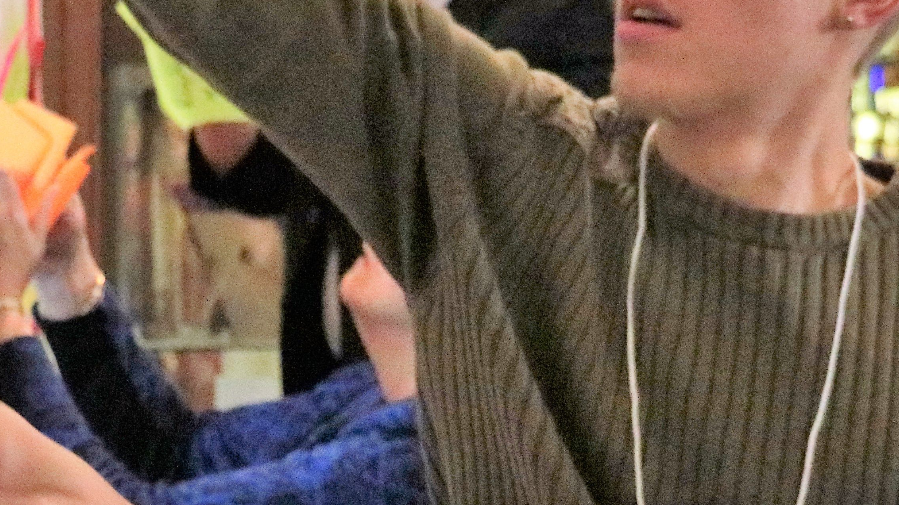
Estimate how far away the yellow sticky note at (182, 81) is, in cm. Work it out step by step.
Endpoints: (116, 4), (245, 122)
Real size: about 19.7 cm
Size in pixels = sqrt((245 - 116)^2 + (122 - 4)^2) = 175 px
Focal length: about 2200 px
Distance from the camera = focal length * real size / size in pixels = 2200 * 19.7 / 175 = 247.7 cm
